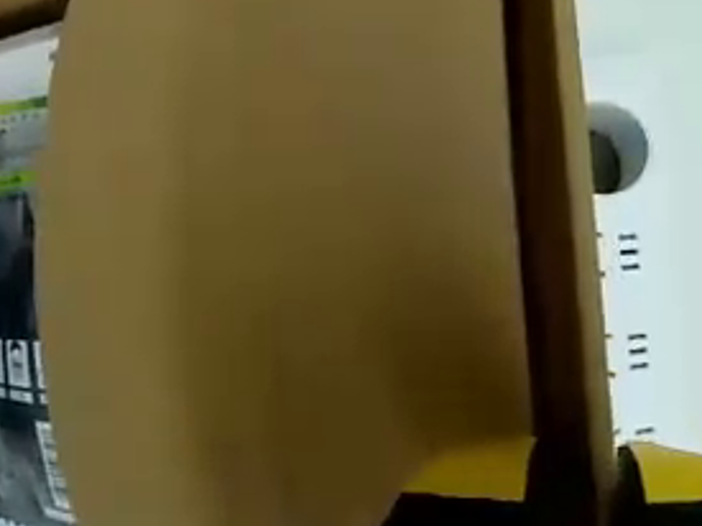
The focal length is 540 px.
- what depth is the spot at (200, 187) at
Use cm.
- 16 cm
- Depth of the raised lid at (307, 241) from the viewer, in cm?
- 15 cm
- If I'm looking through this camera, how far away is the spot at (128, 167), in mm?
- 163 mm
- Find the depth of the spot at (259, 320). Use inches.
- 6 in
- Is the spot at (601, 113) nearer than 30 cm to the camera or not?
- yes
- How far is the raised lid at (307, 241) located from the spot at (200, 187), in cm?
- 4 cm
